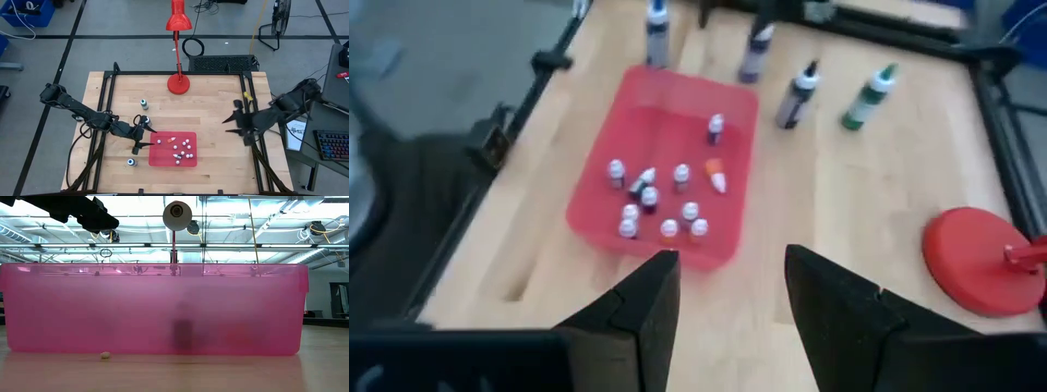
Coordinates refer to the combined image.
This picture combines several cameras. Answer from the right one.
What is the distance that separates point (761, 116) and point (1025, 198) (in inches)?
16.04

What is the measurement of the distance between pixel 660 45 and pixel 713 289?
14.22 inches

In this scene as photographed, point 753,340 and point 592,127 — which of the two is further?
point 592,127

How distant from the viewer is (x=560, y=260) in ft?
1.327

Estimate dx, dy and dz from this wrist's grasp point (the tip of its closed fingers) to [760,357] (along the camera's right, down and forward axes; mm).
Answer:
(56, 155, 272)

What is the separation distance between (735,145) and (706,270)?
0.630ft

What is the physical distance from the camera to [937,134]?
1.871ft

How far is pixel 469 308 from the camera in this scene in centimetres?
37.0

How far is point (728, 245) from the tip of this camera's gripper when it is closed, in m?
0.330

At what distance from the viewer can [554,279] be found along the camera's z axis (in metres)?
0.395

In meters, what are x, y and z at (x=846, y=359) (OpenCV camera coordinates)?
(0.030, 0.033, 0.071)

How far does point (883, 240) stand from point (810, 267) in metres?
0.441

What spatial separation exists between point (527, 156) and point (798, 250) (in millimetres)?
448

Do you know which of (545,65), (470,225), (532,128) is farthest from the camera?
(545,65)

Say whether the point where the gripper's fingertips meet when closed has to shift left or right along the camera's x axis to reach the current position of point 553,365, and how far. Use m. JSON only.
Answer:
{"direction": "left", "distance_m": 0.025}

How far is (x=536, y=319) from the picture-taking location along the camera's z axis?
14.67 inches

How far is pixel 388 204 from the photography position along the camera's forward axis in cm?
42.6

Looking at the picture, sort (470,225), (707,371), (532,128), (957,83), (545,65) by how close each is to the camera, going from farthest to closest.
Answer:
(957,83) → (545,65) → (532,128) → (470,225) → (707,371)

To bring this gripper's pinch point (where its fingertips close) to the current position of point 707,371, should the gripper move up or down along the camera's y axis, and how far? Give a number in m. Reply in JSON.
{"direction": "down", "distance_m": 0.164}

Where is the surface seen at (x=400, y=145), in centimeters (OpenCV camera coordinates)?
(-39.8, -7.1, 46.3)

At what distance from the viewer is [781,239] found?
449 millimetres

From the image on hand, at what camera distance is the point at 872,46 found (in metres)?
0.658

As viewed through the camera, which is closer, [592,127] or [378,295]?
[378,295]

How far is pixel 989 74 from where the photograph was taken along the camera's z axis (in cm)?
64.3

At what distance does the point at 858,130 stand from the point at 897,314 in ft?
1.812

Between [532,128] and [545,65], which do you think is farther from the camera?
[545,65]

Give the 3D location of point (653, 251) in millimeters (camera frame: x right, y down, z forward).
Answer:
(-52, 62, 407)
